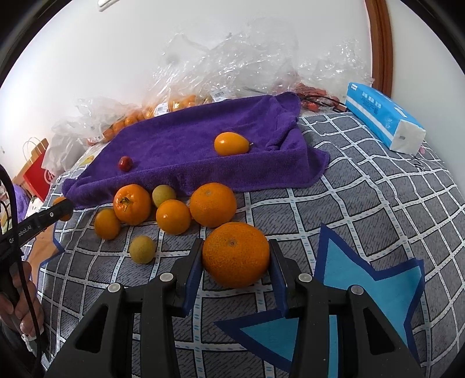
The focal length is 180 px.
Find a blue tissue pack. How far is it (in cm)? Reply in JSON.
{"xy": [368, 106], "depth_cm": 20.5}
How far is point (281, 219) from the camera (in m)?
0.148
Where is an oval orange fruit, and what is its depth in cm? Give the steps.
Position in the image: (236, 249)
Edge pixels: (202, 255), (269, 255)
Span in pixels = 269 - 202 = 67 px
Real span ~ 3.8 cm
Depth = focal length * real span / span in pixels = 180 * 3.8 / 67 = 10.2 cm
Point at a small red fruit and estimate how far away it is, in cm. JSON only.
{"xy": [125, 164], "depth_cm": 23.5}
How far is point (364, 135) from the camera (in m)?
0.204
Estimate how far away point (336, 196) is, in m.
0.150
